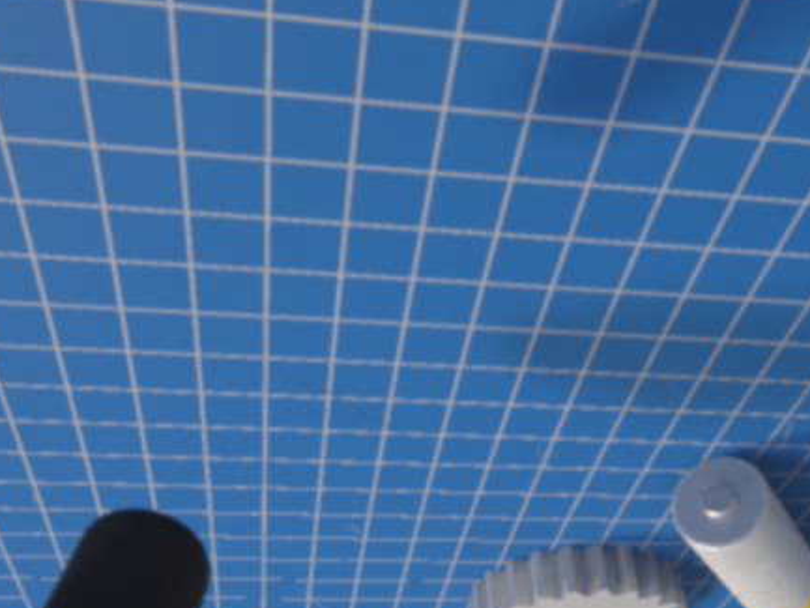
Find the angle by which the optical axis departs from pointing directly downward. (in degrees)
50
